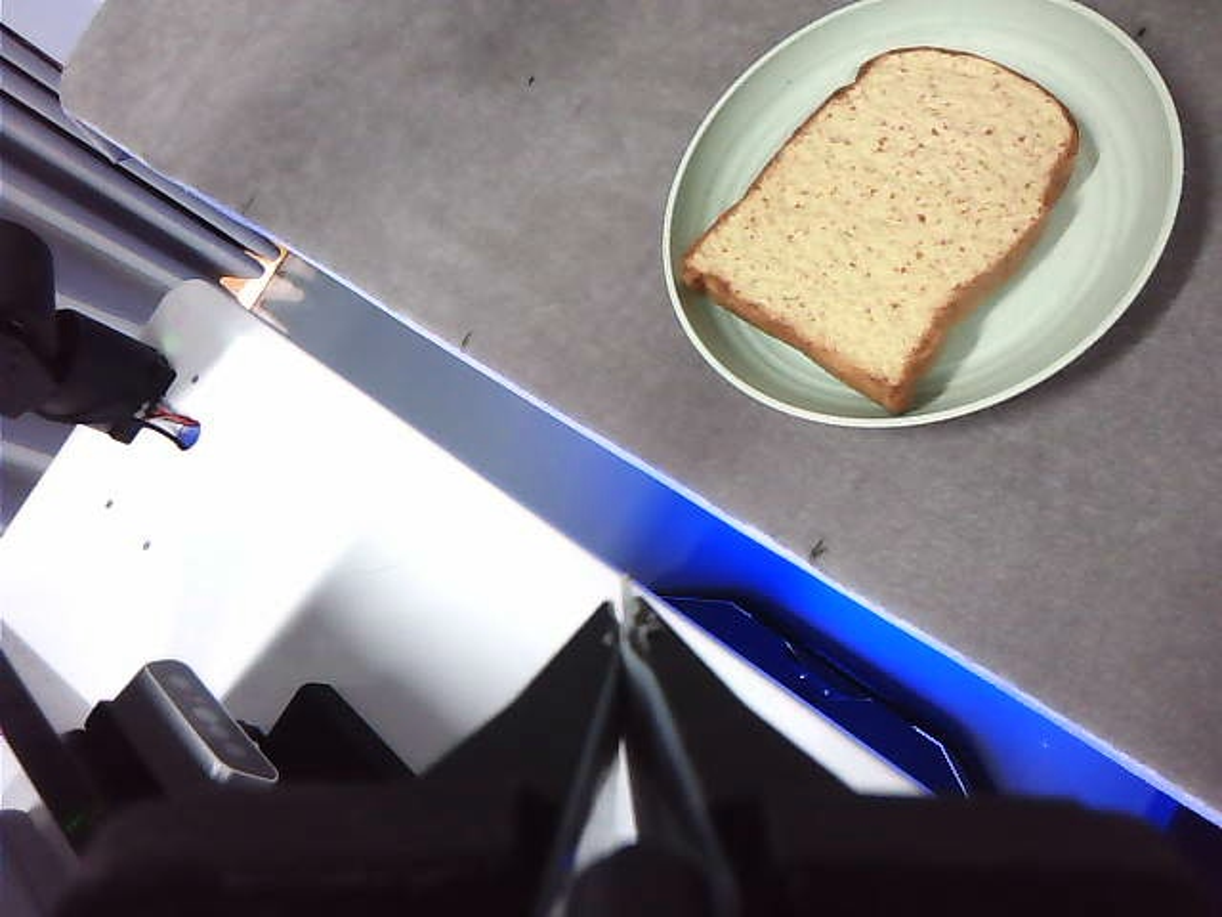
1. Estimate the width of the bread: is it below 10 centimeters? True or false?
False.
2. To bring the mint-green plate located at (x=1096, y=253) to the bread, should the robot move it toward the left or the right side of the image?
left
